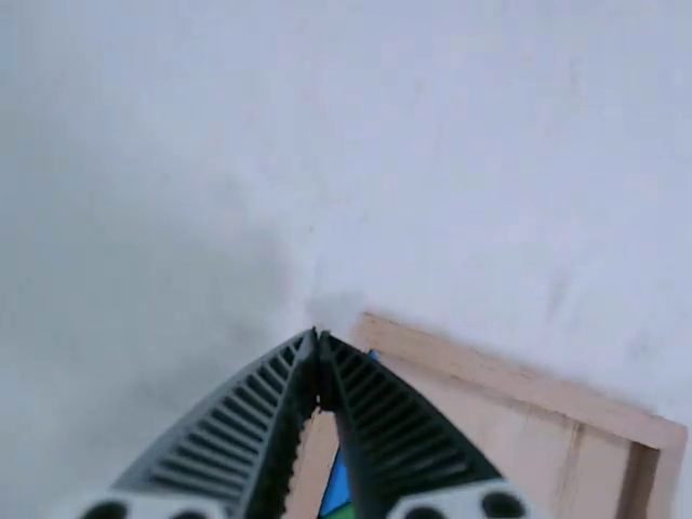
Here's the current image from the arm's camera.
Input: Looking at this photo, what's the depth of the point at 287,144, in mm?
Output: Approximately 142 mm.
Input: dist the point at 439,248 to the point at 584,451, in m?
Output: Approximately 0.075 m.
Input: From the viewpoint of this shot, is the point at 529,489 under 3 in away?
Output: No.
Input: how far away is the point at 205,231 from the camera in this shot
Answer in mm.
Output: Approximately 136 mm.
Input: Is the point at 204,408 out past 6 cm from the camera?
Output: Yes.
